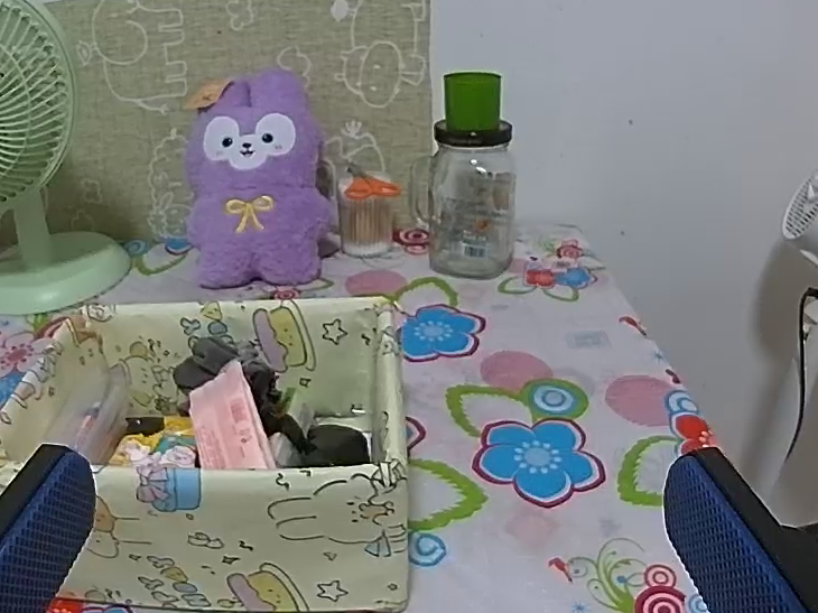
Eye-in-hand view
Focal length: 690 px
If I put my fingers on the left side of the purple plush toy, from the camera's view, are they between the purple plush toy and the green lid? no
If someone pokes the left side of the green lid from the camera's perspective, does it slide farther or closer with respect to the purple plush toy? farther
